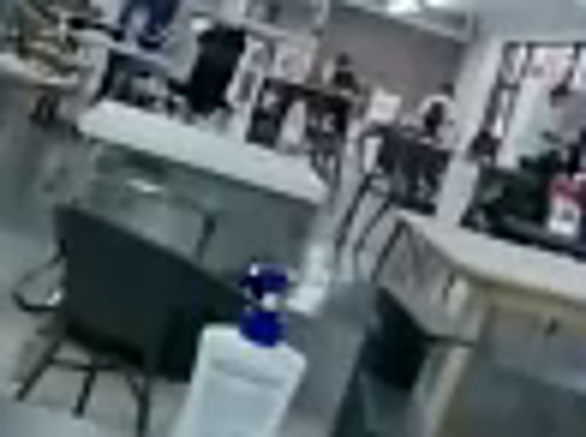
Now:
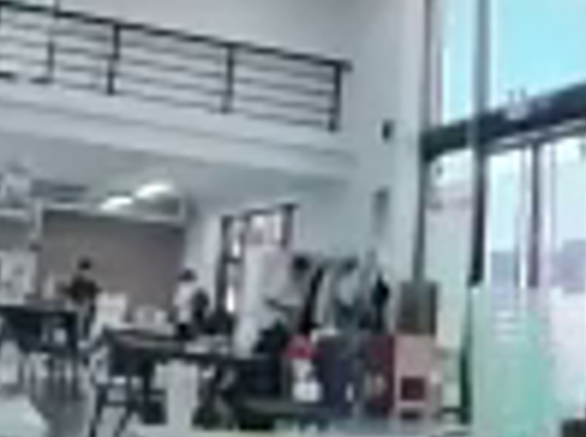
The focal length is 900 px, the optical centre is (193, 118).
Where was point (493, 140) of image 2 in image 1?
out of view
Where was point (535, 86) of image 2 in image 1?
out of view
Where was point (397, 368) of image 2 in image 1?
out of view
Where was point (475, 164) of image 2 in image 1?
out of view
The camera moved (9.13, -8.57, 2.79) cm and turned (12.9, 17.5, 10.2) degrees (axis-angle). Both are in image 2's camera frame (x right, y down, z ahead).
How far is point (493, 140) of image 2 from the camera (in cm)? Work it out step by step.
Same point in image 1: out of view, so can't triangulate
Depth by eye ≈ 472.8 cm
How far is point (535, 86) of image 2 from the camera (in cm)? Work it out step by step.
Same point in image 1: out of view, so can't triangulate
Depth by eye ≈ 475.9 cm
